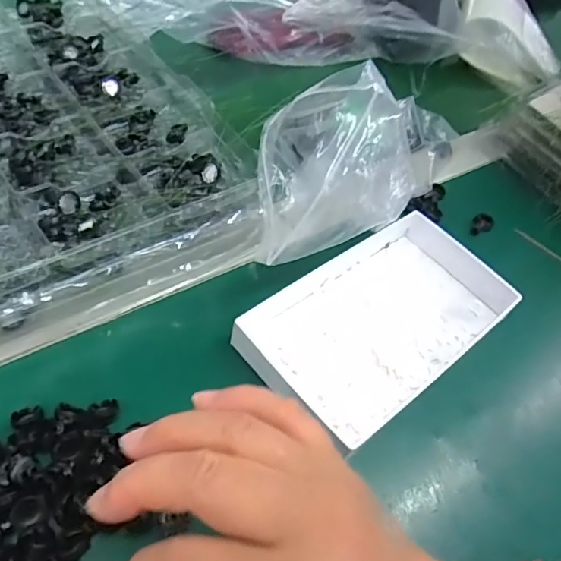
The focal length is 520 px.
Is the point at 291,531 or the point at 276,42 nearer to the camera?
the point at 291,531

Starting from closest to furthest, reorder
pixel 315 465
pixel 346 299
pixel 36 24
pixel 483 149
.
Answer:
1. pixel 315 465
2. pixel 346 299
3. pixel 36 24
4. pixel 483 149

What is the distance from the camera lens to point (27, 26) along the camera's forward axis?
1.433 feet

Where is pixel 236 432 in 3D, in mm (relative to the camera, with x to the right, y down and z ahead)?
(-15, 50, 173)

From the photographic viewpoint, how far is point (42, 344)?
305 millimetres

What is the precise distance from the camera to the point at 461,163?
0.50 metres

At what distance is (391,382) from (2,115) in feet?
1.06

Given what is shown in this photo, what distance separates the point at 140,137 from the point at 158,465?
26.6 centimetres

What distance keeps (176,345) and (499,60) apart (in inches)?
18.34

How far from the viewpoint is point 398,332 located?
1.168ft

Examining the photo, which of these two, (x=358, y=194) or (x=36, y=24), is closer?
(x=358, y=194)

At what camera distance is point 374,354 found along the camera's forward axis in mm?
339

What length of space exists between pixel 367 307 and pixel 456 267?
7.9 cm

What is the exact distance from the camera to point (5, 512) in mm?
238

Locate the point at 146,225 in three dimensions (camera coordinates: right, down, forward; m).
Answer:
(-0.084, -0.034, 0.325)

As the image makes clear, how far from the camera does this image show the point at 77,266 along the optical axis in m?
0.30

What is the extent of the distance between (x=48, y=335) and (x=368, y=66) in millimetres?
276

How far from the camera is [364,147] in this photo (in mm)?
316

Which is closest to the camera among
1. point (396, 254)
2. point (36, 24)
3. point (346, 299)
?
point (346, 299)

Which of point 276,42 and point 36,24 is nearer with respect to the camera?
point 36,24

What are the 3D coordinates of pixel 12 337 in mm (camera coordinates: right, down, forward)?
(-156, 33, 302)

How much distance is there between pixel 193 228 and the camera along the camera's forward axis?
1.082 feet

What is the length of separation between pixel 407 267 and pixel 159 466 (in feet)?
0.91
